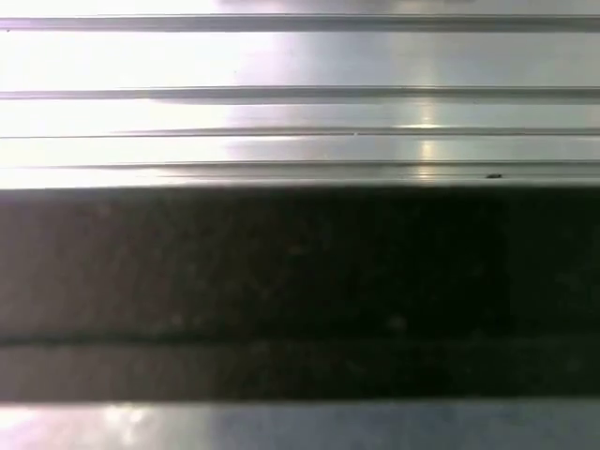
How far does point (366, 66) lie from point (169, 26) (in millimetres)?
107

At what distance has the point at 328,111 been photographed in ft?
0.65

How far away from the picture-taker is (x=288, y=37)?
19.7 centimetres

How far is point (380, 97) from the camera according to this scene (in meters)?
0.20

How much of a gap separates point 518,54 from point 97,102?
228 mm

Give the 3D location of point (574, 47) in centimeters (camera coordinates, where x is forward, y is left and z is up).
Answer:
(19.9, -14.9, 9.8)

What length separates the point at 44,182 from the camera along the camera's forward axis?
19.8 centimetres

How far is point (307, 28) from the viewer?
19.7 centimetres

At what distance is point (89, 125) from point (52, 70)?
34 mm

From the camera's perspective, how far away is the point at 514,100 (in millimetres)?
199

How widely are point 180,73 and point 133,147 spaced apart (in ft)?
0.15

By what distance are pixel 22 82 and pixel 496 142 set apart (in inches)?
10.13

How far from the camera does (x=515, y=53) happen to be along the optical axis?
0.20m

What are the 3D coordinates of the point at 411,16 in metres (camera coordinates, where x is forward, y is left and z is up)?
(0.197, -0.060, 0.114)

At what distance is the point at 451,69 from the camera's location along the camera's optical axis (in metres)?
0.20

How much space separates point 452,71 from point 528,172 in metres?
0.07

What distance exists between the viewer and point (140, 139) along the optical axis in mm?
200

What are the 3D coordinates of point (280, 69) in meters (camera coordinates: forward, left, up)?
(0.197, 0.009, 0.085)
